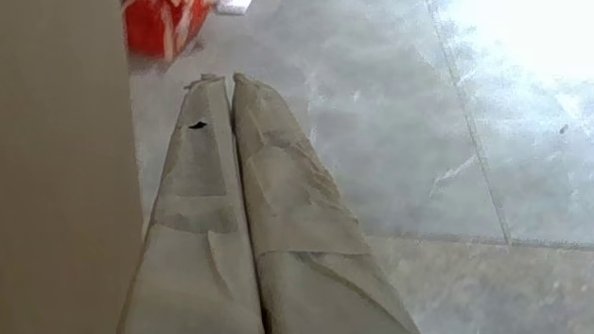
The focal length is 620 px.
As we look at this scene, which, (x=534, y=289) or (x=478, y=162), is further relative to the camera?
(x=478, y=162)

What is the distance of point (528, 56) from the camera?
1.460 metres

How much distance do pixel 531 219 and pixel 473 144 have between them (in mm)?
180

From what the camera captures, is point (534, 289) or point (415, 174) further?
point (415, 174)

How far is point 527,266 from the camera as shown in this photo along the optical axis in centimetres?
107.0

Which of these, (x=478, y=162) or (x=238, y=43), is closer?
(x=478, y=162)

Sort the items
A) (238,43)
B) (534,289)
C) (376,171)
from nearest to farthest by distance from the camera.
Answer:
(534,289) → (376,171) → (238,43)

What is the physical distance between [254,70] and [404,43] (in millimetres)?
362

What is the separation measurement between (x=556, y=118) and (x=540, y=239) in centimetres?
32.5

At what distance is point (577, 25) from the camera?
1.568 m

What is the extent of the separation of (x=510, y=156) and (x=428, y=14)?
18.35 inches

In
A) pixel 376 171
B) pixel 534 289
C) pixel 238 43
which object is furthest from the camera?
pixel 238 43

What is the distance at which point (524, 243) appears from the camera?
3.607 ft

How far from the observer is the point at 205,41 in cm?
138.9

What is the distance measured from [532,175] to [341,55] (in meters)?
0.454

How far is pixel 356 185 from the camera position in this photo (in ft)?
3.739

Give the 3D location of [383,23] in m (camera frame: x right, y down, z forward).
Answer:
(0.197, -0.340, 1.500)

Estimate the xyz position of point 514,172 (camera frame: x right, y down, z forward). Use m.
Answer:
(0.381, 0.007, 1.210)

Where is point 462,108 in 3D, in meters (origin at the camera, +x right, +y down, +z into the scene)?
(0.321, -0.120, 1.316)

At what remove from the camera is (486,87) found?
1372mm

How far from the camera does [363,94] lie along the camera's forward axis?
4.325ft

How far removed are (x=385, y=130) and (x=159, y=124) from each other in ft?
1.441

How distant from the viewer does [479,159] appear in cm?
122.3
